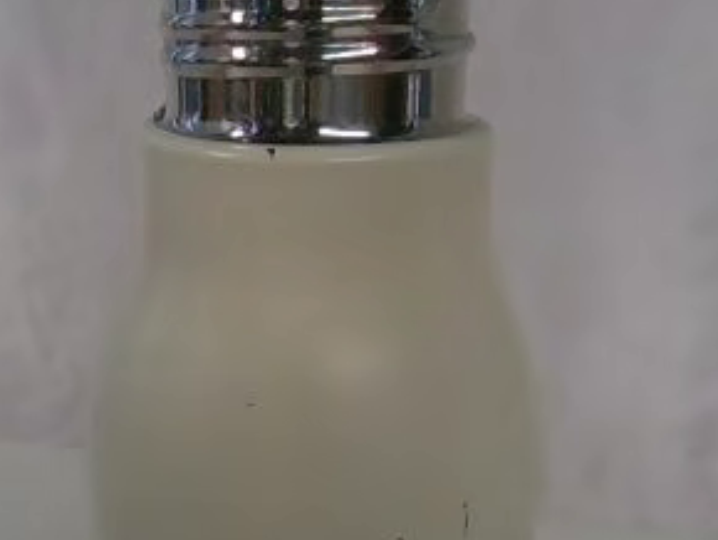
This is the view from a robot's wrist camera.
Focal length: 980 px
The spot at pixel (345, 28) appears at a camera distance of 0.116 metres.
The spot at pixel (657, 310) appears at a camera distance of 0.520 metres.
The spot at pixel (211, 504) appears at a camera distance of 0.120 metres.
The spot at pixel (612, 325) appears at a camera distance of 0.525 metres.
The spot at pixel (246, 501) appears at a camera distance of 0.118 metres.
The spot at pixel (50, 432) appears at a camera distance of 0.608 metres.
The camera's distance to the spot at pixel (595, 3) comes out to 0.492 metres.
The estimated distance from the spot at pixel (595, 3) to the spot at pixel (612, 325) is 0.162 metres.
